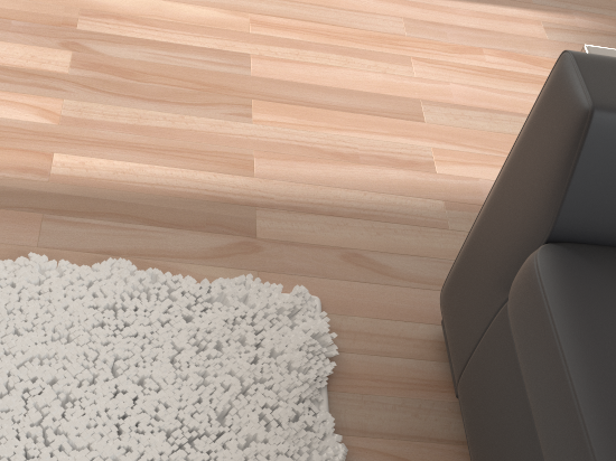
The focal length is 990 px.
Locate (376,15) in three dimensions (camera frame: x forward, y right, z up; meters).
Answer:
(2.59, 0.18, 0.57)

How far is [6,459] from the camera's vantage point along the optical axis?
1473 mm

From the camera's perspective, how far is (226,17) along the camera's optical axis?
2430 mm

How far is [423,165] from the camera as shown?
2.21 metres

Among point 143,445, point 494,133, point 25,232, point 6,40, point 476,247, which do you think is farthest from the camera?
point 494,133

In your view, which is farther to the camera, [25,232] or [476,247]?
[25,232]

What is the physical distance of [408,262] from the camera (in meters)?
2.00

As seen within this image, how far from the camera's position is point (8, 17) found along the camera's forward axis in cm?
224

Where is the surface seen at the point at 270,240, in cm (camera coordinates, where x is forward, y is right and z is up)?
(195, -7, -2)

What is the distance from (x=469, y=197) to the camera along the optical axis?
2175mm

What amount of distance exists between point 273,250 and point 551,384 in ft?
2.45

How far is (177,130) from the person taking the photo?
211 centimetres

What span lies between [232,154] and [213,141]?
0.18 ft

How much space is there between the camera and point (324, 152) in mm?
2165

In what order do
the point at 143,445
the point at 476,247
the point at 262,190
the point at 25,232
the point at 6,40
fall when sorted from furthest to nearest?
the point at 6,40 → the point at 262,190 → the point at 25,232 → the point at 476,247 → the point at 143,445

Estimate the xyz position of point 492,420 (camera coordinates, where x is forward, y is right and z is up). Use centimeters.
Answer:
(155, 28, -29)

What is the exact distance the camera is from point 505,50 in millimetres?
2609

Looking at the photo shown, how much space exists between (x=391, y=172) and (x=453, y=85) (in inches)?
15.9

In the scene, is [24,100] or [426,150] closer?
[24,100]

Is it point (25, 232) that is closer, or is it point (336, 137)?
point (25, 232)

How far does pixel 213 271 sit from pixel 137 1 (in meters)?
0.87

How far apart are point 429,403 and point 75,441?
2.05 feet

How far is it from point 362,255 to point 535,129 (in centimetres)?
57
